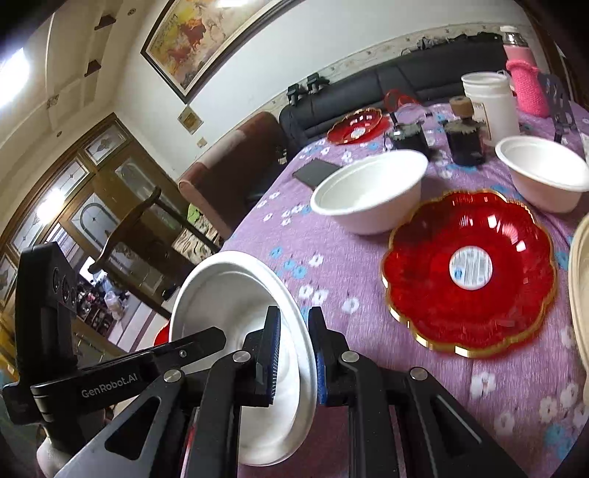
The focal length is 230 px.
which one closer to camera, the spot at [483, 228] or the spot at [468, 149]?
spot at [483, 228]
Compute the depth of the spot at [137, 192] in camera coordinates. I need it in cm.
253.9
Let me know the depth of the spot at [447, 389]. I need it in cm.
10.9
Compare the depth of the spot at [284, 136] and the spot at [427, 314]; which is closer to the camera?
spot at [427, 314]
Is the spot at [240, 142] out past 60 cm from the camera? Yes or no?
Yes.
